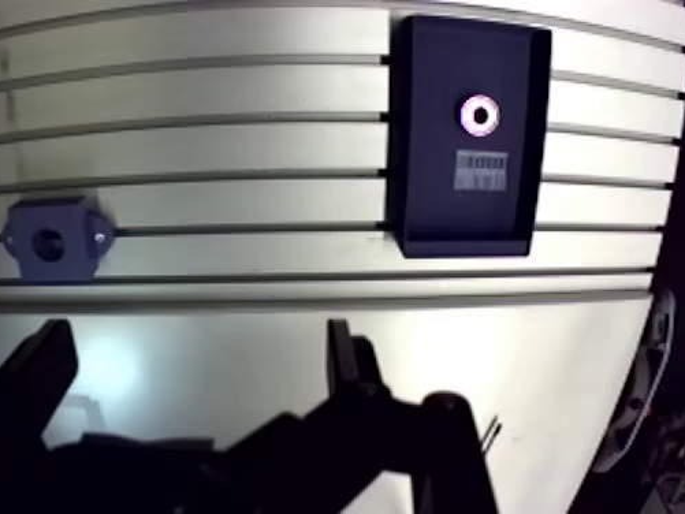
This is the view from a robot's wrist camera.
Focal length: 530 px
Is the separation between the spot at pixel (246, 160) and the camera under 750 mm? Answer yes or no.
Yes
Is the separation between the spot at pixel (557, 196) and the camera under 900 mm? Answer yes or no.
Yes
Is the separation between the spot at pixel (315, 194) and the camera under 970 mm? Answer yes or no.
Yes
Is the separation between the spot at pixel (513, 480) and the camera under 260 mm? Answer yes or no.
No
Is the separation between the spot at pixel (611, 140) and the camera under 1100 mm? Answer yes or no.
Yes
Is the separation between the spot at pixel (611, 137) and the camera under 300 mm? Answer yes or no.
No
